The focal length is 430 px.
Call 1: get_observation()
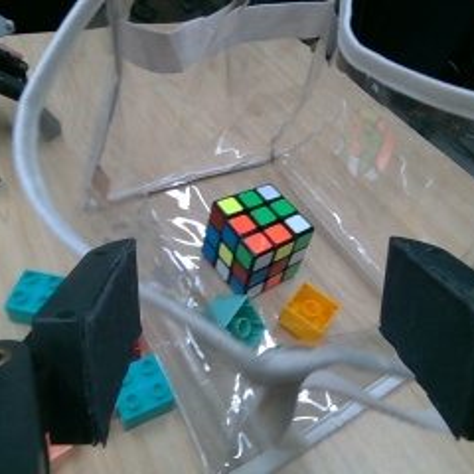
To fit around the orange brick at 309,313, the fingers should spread 3.2cm.
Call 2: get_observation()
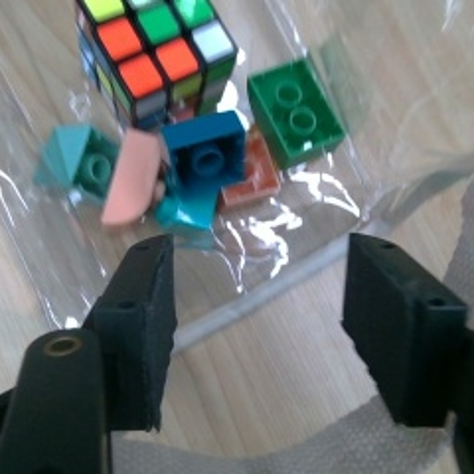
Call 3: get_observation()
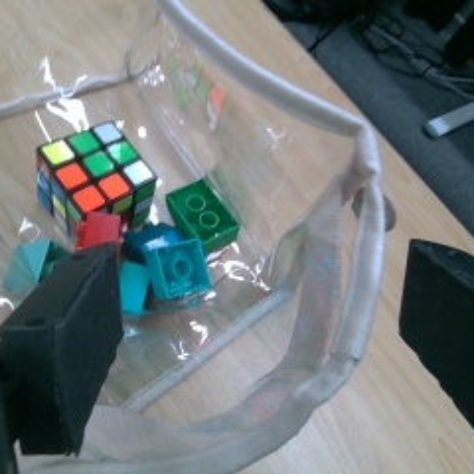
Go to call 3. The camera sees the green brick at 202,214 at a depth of 29.7cm.
